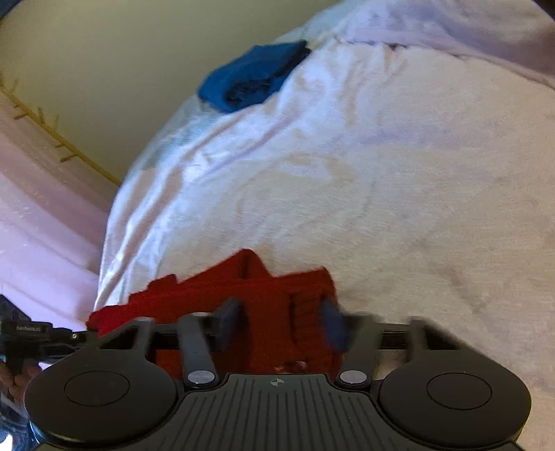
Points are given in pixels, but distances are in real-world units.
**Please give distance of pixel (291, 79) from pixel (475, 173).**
Approx. 392 mm

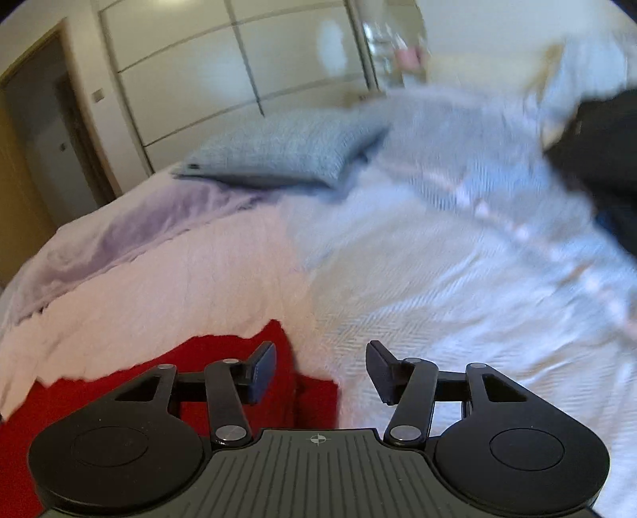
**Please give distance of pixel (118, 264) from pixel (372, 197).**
Approx. 534 mm

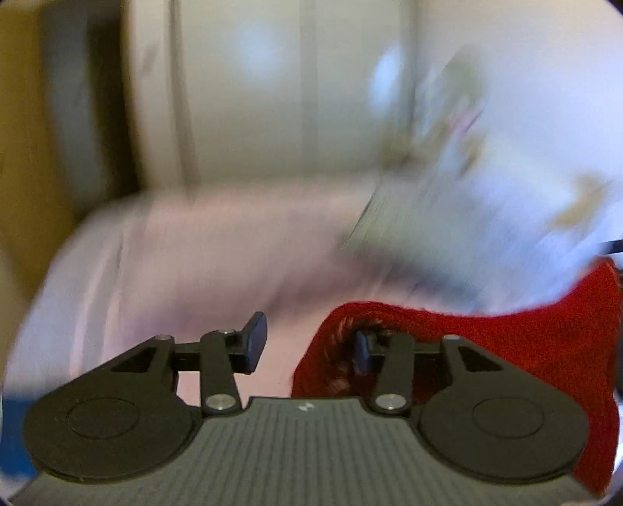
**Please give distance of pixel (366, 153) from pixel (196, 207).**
Approx. 1509 mm

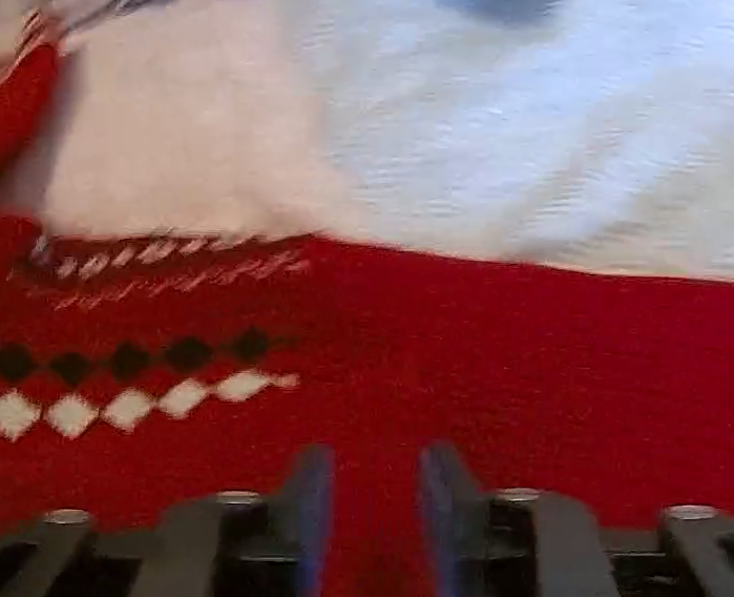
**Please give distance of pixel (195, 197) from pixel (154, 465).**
Approx. 123 mm

